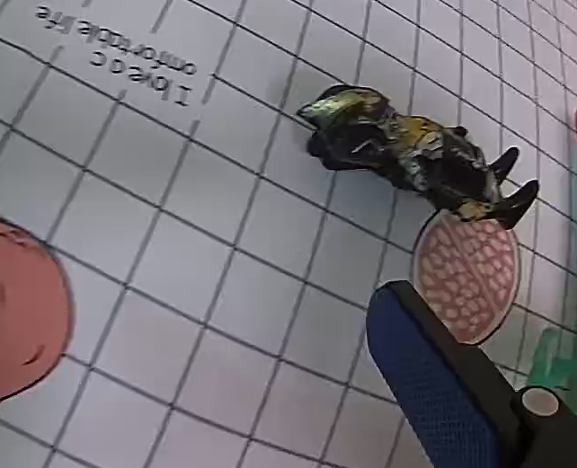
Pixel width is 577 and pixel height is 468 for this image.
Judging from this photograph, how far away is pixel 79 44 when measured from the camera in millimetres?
181

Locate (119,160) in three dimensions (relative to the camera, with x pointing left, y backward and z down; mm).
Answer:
(57, -178, -24)

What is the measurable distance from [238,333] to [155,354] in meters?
0.029

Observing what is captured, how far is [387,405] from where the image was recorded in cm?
19.9

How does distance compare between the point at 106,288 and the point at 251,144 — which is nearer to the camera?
the point at 106,288

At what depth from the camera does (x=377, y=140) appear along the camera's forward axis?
0.190 metres

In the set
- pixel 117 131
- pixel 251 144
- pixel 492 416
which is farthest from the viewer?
pixel 251 144

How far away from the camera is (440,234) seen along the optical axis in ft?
0.747

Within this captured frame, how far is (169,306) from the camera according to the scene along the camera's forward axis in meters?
0.174

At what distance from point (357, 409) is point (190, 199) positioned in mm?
96

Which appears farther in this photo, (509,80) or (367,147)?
(509,80)

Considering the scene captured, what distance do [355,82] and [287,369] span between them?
0.121m

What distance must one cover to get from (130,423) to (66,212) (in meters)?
0.071

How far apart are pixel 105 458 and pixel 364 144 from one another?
132 mm

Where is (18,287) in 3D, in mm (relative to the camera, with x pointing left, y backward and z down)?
(81, -154, 19)

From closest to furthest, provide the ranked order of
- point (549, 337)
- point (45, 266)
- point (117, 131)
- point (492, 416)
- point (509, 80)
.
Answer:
point (492, 416) → point (45, 266) → point (117, 131) → point (549, 337) → point (509, 80)

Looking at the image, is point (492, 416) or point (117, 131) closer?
point (492, 416)

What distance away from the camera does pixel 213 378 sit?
17.4 centimetres

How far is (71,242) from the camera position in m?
0.165

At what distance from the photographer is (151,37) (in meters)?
0.194

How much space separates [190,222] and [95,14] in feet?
0.287

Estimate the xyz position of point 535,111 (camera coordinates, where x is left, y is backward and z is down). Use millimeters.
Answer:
(-139, -280, -59)

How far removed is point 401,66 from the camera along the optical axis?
0.244m
